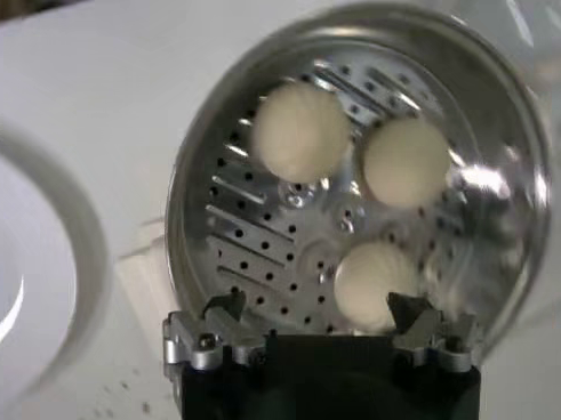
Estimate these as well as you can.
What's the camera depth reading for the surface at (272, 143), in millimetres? 269 millimetres
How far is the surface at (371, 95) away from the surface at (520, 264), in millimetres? 190 millimetres
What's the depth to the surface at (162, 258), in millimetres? 251 millimetres
